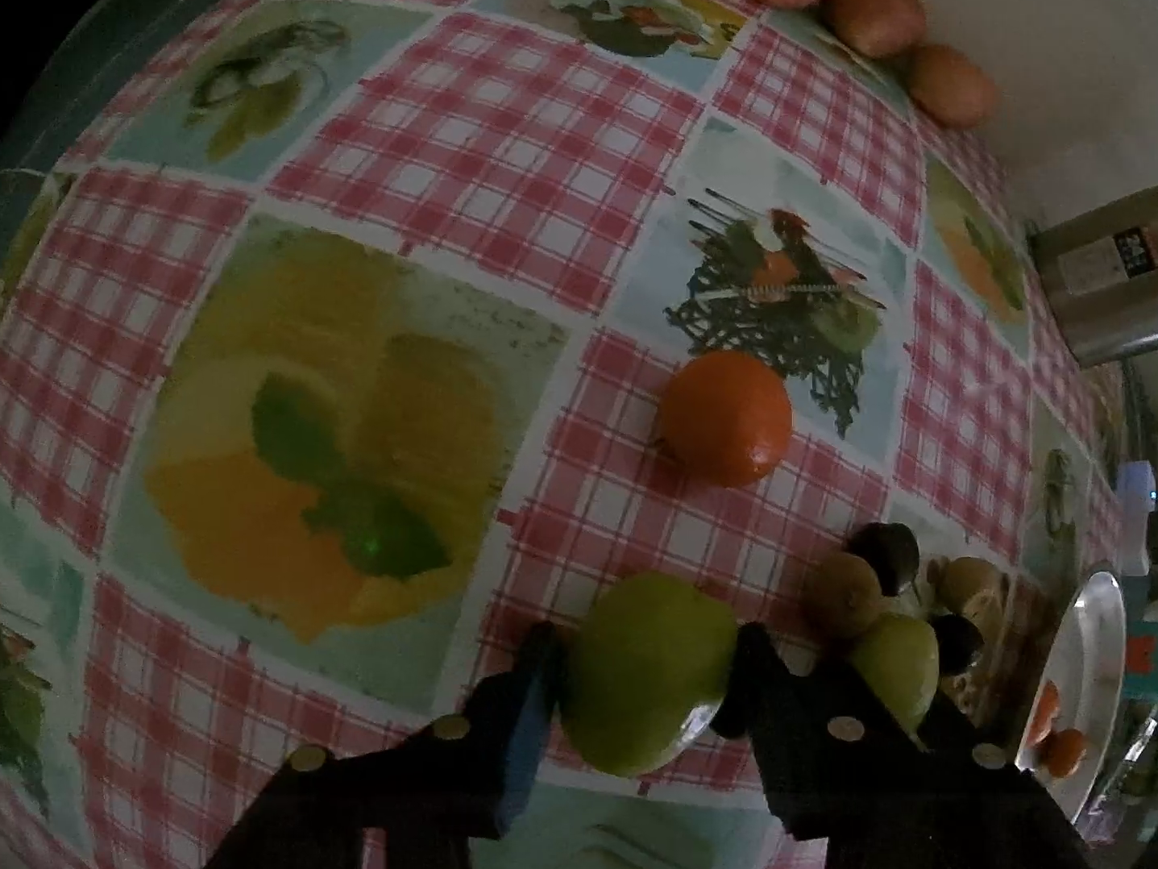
dist the green apple at column 650, row 679 to the checked tablecloth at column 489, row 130 (centimeters)? Number only.
Answer: 17.8
Give me the width of the green apple, please. (Unit: centimeters) Number only.
Answer: 3.7
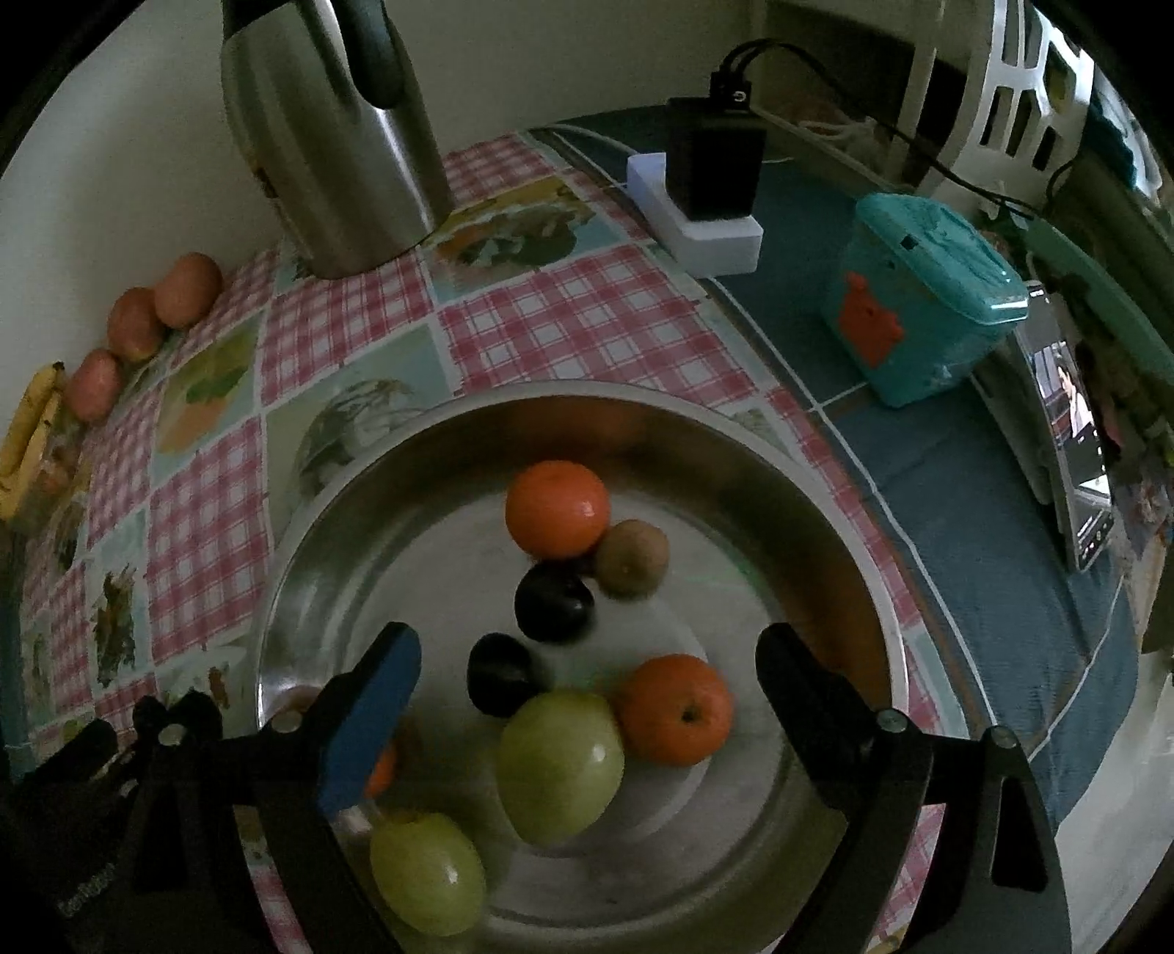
dist the steel bowl at column 331, row 514 to the kiwi at column 633, row 556 (centimeters)? Number only.
Answer: 11.6
Give me the width of the kiwi, please. (Unit: centimeters) Number only.
Answer: 2.6
